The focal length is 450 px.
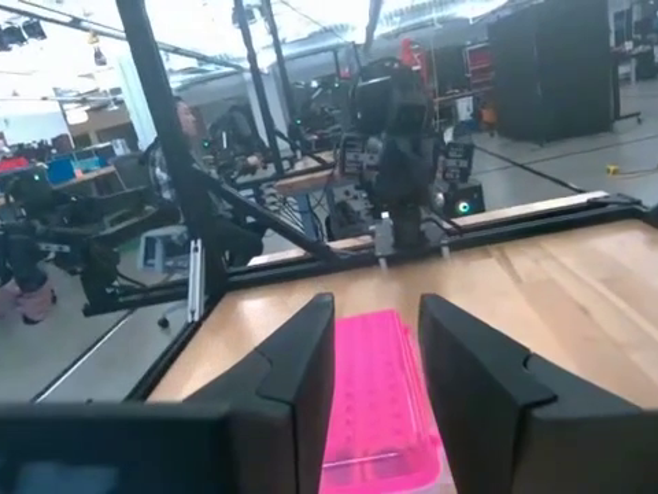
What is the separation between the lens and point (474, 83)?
4.82 metres

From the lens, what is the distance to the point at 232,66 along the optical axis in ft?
14.88

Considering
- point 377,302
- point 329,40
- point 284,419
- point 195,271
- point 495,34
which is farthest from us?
point 495,34

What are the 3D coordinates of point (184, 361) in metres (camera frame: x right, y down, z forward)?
(-0.195, 0.155, 0.605)

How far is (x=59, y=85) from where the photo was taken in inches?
177.44

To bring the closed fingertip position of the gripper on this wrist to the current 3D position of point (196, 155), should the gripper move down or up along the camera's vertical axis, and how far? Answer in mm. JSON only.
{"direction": "up", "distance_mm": 178}

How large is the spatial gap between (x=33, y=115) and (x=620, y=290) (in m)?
5.20

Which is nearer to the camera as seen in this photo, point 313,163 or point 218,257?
point 218,257

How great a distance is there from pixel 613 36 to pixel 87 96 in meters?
5.49

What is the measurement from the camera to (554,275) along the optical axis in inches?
23.56

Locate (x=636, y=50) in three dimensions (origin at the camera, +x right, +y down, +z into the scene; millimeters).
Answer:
(3301, -2109, 4697)

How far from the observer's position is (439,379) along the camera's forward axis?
9.1cm

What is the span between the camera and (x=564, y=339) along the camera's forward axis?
17.96 inches

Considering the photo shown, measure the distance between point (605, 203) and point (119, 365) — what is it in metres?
2.24

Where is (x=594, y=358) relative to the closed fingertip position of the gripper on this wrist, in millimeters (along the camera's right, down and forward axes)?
(239, 87, 308)

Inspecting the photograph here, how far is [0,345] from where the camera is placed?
268.4cm

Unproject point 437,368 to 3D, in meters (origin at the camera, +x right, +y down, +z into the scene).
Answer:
(0.022, 0.025, 0.092)

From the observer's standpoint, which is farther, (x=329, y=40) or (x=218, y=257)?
(x=329, y=40)

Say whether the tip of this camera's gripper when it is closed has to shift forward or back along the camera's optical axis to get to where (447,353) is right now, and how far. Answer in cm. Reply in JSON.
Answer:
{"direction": "back", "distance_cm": 2.3}

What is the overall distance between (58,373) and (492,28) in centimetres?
487.7

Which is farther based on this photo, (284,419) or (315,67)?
(315,67)

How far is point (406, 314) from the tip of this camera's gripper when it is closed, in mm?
493

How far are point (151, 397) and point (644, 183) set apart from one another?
349.8 centimetres

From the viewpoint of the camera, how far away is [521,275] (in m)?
0.62

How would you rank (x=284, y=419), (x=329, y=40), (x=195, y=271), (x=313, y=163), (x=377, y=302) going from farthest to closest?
(x=329, y=40) → (x=313, y=163) → (x=195, y=271) → (x=377, y=302) → (x=284, y=419)

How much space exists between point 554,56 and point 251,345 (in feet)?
16.07

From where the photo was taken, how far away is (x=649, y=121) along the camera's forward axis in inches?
168.71
